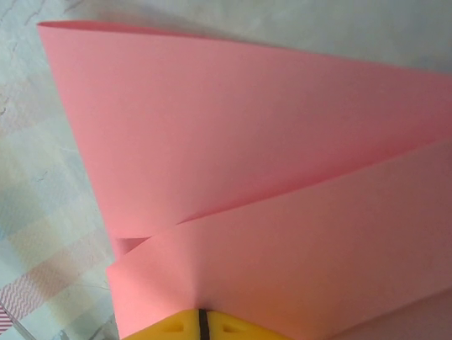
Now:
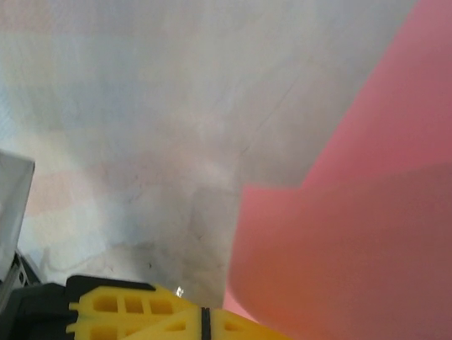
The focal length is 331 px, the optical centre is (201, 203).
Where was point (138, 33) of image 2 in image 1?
[3, 180]
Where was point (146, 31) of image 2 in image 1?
[6, 179]
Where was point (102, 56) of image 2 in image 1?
out of view
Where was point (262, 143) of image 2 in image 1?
[97, 254]
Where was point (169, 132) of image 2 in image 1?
[55, 248]
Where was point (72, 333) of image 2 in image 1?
out of view
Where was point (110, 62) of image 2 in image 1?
[2, 200]
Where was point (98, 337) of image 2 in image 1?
out of view
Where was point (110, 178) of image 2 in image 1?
[49, 282]
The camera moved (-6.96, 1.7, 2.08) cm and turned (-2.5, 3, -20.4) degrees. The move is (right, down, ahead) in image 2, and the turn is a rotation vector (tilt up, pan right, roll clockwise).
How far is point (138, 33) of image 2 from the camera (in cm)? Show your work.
Match in image 1: (3, 180)
Lens distortion: small
With the camera's turn undone = (3, 180) rotated by (2.5, -3, 20.4) degrees = (1, 91)
Parallax in x = 1 − 138 = -137 px
Pixels from centre = 1 − 201 = -200 px
Depth = (focal length × move right − pixels from centre × move ahead) ÷ parallax = (331 × (-6.96) − (-200) × 2.08) ÷ (-137) = (-2303.76 − (-416)) ÷ (-137) = -1887.76 ÷ (-137) = 13.8 cm
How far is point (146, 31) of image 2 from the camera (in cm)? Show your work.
Match in image 1: (6, 179)
Lens distortion: small
With the camera's turn undone = (6, 179) rotated by (2.5, -3, 20.4) degrees = (5, 91)
Parallax in x = 5 − 146 = -141 px
Pixels from centre = 5 − 201 = -196 px
Depth = (focal length × move right − pixels from centre × move ahead) ÷ parallax = (331 × (-6.96) − (-196) × 2.08) ÷ (-141) = (-2303.76 − (-407.68)) ÷ (-141) = -1896.08 ÷ (-141) = 13.4 cm
